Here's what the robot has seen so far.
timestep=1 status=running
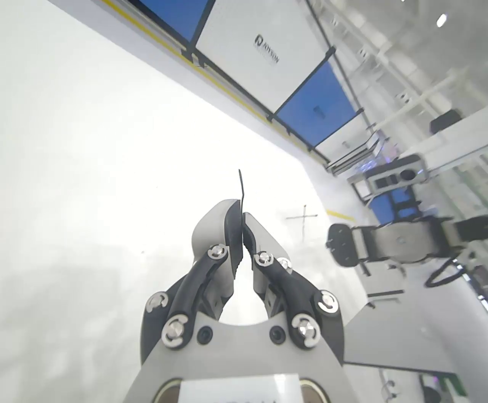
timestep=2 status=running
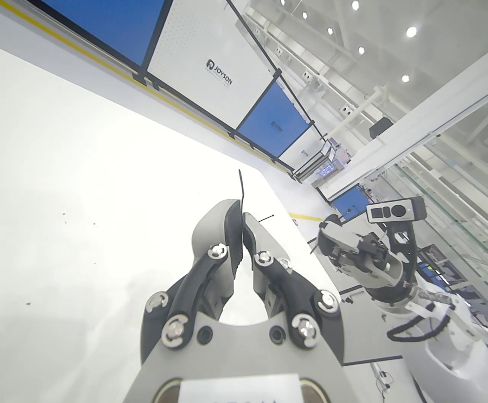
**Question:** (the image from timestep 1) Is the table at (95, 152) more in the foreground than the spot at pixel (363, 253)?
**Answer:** Yes

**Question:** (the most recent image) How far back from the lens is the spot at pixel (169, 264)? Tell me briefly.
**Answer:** 24.0 cm.

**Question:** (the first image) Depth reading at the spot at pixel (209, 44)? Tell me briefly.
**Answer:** Estimated at 174.5 cm.

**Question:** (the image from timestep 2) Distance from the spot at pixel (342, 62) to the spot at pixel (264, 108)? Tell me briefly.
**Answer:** Straight line: 318.1 cm.

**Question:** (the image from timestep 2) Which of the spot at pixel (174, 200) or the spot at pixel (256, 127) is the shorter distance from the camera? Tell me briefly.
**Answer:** That's the spot at pixel (174, 200).

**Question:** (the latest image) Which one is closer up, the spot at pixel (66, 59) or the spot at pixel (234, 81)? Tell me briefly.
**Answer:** Pretty sure it's the spot at pixel (66, 59).

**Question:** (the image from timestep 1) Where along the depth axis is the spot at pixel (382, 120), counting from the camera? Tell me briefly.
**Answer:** It's 353.6 cm away.

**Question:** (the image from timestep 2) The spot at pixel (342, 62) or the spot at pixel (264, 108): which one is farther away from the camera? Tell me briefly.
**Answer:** It would be the spot at pixel (342, 62).

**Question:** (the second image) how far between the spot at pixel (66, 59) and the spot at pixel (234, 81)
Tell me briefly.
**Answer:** Somewhere around 153.0 cm.

